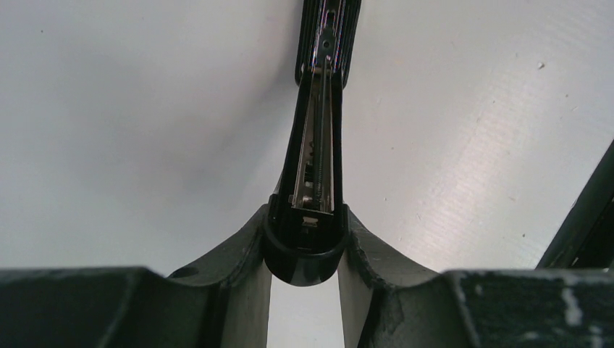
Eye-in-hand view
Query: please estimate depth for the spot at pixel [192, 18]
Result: approx. 22.8 centimeters
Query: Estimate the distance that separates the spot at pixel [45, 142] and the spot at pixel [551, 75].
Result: approx. 38.0 centimeters
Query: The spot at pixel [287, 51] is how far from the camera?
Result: approx. 22.6 centimeters
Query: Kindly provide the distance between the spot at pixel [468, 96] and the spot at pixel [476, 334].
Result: approx. 22.4 centimeters
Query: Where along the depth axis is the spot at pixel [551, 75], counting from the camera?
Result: approx. 21.8 centimeters
